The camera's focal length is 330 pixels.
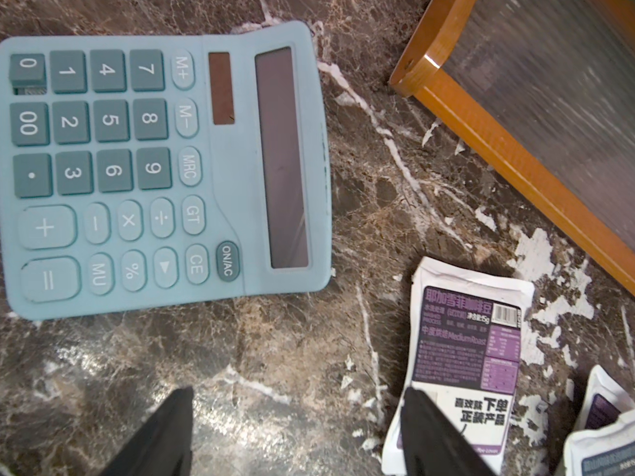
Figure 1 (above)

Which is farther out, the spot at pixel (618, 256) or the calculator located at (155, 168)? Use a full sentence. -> Given the spot at pixel (618, 256) and the calculator located at (155, 168), the farther one from the lens is the spot at pixel (618, 256).
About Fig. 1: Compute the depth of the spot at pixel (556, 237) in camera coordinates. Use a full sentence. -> Judging by eye, the spot at pixel (556, 237) is 10.2 inches from the camera.
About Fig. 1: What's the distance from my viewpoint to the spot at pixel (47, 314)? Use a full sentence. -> From where the picture was taken, the spot at pixel (47, 314) is about 5.4 inches away.
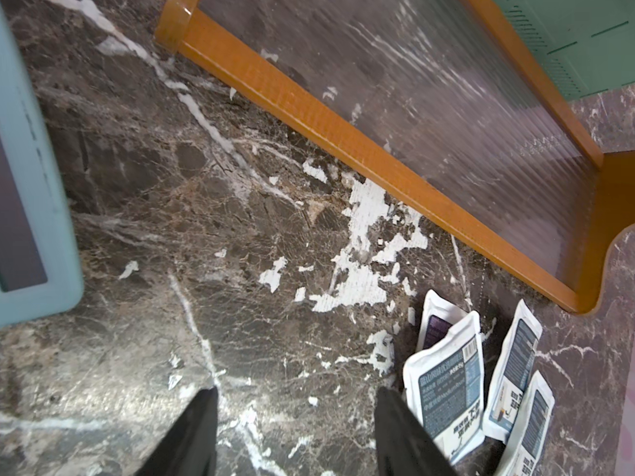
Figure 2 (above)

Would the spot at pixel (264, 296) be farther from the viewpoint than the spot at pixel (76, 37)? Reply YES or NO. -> YES
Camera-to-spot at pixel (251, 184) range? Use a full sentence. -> Along the camera's viewing axis, the spot at pixel (251, 184) is 7.5 inches out.
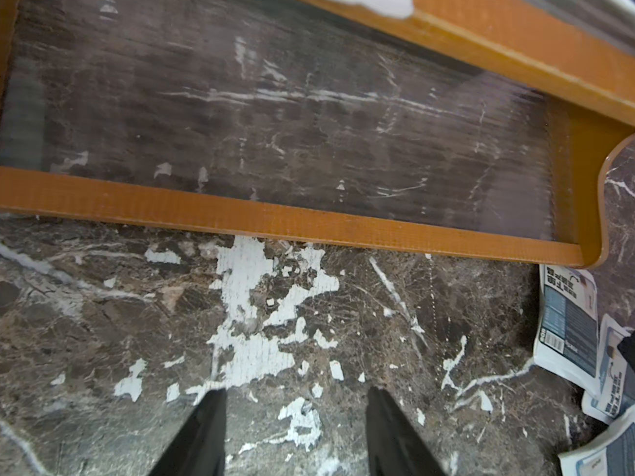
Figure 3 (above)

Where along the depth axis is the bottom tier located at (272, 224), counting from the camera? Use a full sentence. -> Relative to the camera, the bottom tier located at (272, 224) sits at a depth of 8.0 inches.
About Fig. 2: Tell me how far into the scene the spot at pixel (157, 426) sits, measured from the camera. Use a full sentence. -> Seen from the camera, the spot at pixel (157, 426) lies at a depth of 6.7 inches.
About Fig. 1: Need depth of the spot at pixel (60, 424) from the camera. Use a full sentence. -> The spot at pixel (60, 424) sits 6.0 inches from the camera.
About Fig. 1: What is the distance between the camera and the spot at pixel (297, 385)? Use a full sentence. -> The depth of the spot at pixel (297, 385) is 7.5 inches.
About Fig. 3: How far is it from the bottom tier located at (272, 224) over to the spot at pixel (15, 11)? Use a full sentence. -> The straight-line distance between the bottom tier located at (272, 224) and the spot at pixel (15, 11) is 7.3 inches.
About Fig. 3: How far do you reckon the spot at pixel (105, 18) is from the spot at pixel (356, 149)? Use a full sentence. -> The straight-line distance between the spot at pixel (105, 18) and the spot at pixel (356, 149) is 7.4 inches.
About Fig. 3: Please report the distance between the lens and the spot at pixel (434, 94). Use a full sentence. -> The image puts the spot at pixel (434, 94) at a depth of 11.9 inches.
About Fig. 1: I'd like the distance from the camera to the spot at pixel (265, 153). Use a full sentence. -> Judging by eye, the spot at pixel (265, 153) is 6.0 inches from the camera.
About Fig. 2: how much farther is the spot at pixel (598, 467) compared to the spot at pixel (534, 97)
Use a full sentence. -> Compared with the spot at pixel (534, 97), the spot at pixel (598, 467) is farther from the lens by 6.7 inches.
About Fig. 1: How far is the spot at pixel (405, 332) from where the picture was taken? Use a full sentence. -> The camera sees the spot at pixel (405, 332) at a depth of 8.6 inches.
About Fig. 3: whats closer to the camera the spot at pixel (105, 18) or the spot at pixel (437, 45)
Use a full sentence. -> Comparing how far the spot at pixel (105, 18) and the spot at pixel (437, 45) are from the camera, the nearer is the spot at pixel (437, 45).
